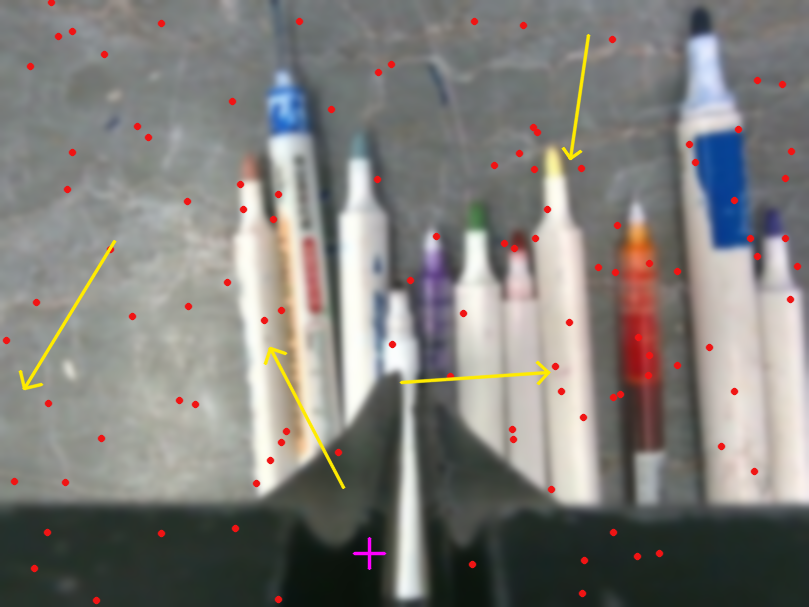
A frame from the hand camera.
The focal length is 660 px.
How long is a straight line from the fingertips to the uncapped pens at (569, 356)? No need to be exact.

43 mm.

